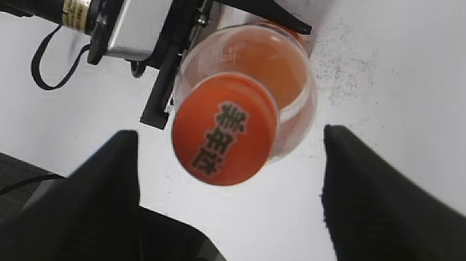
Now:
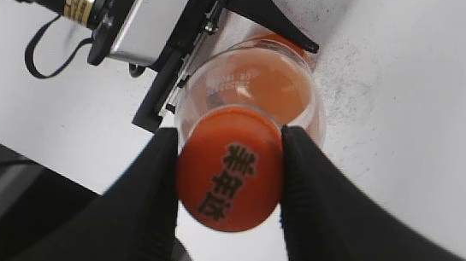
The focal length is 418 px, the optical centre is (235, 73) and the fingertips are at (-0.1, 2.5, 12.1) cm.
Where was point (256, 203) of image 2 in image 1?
[247, 158]
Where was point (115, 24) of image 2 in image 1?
[109, 21]
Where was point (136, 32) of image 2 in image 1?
[129, 27]
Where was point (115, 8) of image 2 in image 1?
[107, 7]
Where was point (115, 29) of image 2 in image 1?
[110, 26]
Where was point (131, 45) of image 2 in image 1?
[126, 40]
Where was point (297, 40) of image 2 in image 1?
[289, 23]
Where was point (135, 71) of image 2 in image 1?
[136, 71]
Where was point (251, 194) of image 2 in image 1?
[243, 150]
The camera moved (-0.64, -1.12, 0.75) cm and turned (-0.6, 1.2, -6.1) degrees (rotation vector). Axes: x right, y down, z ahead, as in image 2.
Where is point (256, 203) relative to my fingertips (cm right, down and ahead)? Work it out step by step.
In image 1: (247, 158)
Lens distortion: small
With the camera's turn undone = (247, 158) rotated by (0.6, -1.2, 6.1) degrees = (229, 154)
Parallax in y = 154 − 203 = -49 px
Pixels from centre = 154 − 73 = 81 px
Depth = (focal length × move down − pixels from centre × move ahead) / parallax = (418 × (-1.12) − 81 × 0.75) / (-49) = (-468.16 − 60.75) / (-49) = -528.91 / (-49) = 10.8 cm
Right of the camera = (x − centre x) × depth / focal length = (256 − 235) × 10.8 / 418 = 0.5 cm
Down from the camera = (y − centre y) × depth / focal length = (203 − 73) × 10.8 / 418 = 3.4 cm
From the fingertips = (right, down, depth) − fingertips = (0.5, 3.4, 10.8) − (-0.1, 2.5, 12.1) = (0.6, 0.9, -1.3) cm
Is that point where the fingertips would close? yes
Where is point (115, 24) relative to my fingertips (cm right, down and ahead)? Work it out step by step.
In image 1: (109, 21)
Lens distortion: small
With the camera's turn undone = (109, 21) rotated by (0.6, -1.2, 6.1) degrees = (106, 3)
Parallax in y = 3 − 24 = -21 px
Pixels from centre = 3 − 73 = -70 px
Depth = (focal length × move down − pixels from centre × move ahead) / parallax = (418 × (-1.12) − (-70) × 0.75) / (-21) = (-468.16 − (-52.5)) / (-21) = -415.66 / (-21) = 19.8 cm
Right of the camera = (x − centre x) × depth / focal length = (115 − 235) × 19.8 / 418 = -5.7 cm
Down from the camera = (y − centre y) × depth / focal length = (24 − 73) × 19.8 / 418 = -2.3 cm
From the fingertips = (right, down, depth) − fingertips = (-5.7, -2.3, 19.8) − (-0.1, 2.5, 12.1) = (-5.6, -4.8, 7.7) cm
Is that point where the fingertips would close? no
